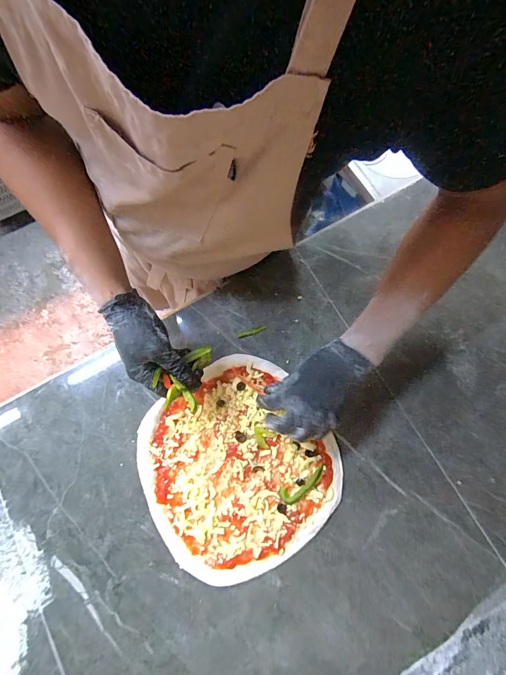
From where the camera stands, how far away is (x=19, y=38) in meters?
0.203

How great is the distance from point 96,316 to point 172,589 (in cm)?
126.5

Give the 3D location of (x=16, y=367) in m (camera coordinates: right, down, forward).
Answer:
(-1.086, 0.137, 1.477)

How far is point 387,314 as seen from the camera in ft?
1.324

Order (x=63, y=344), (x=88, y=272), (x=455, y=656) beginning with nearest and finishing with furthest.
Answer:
(x=88, y=272) < (x=455, y=656) < (x=63, y=344)

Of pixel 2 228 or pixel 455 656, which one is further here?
pixel 2 228

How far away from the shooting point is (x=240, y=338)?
53.0 cm

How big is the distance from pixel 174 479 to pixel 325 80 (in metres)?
0.494

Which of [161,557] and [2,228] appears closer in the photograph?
[161,557]

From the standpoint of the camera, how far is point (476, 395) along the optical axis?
1.625 ft

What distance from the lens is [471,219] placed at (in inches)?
14.05

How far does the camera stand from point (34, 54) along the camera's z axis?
0.692ft

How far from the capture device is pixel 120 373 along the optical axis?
0.524 meters

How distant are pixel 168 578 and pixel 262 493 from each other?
0.176 m

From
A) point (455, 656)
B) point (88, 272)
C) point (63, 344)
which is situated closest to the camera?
point (88, 272)

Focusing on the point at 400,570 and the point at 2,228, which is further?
the point at 2,228

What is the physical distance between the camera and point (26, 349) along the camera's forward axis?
1.494m

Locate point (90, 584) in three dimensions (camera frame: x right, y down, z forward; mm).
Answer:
(-231, 351, 457)

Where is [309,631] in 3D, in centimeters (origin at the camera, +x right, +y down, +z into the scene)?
(7.6, 40.0, 43.8)

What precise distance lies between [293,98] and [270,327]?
0.349 m

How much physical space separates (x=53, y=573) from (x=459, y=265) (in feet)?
2.252

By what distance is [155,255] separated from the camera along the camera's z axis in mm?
429
